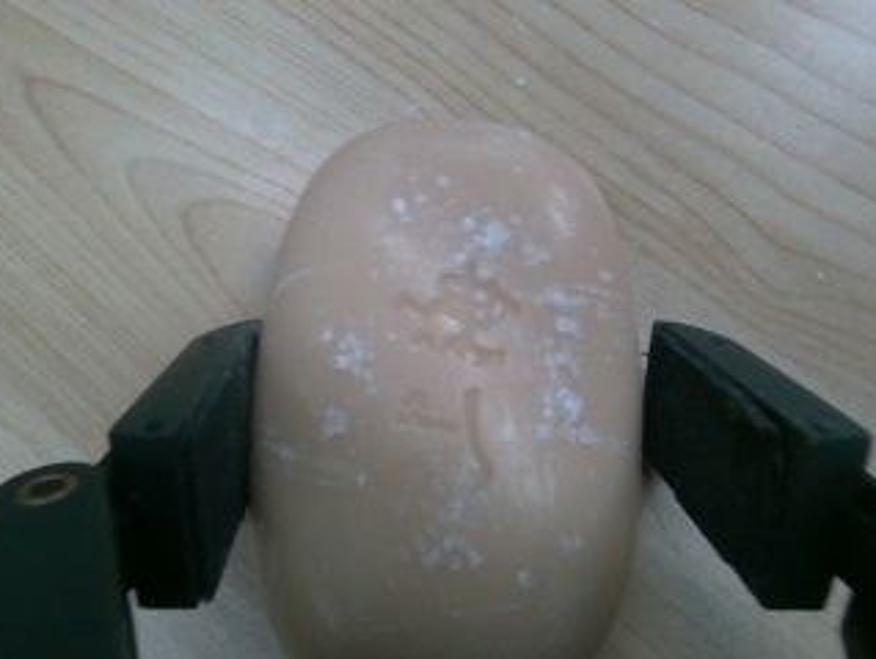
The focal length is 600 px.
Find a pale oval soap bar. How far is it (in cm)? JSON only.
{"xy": [447, 475], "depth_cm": 6.8}
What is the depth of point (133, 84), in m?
0.12
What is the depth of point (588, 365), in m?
0.07
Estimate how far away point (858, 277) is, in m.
0.11
